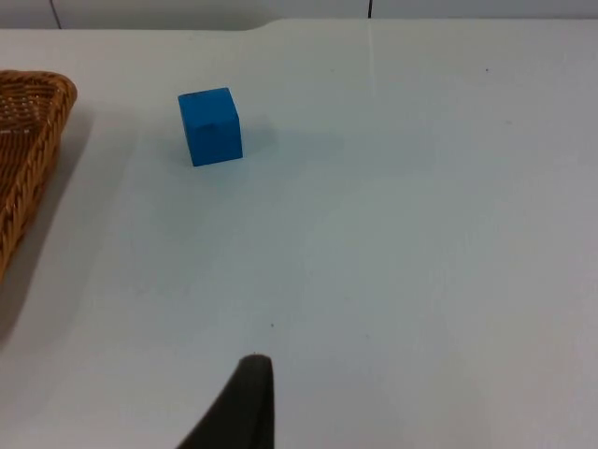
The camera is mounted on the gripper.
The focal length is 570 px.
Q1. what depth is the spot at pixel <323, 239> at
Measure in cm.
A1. 50 cm

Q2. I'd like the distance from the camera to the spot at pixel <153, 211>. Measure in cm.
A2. 52 cm

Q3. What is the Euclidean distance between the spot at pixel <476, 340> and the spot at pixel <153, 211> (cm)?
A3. 30 cm

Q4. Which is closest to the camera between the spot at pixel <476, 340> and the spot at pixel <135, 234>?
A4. the spot at pixel <476, 340>

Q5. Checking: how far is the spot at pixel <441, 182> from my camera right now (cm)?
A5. 55 cm

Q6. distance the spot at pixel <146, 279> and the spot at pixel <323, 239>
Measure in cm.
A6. 15 cm

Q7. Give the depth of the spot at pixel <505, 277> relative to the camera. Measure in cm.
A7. 48 cm

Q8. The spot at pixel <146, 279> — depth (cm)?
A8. 47 cm

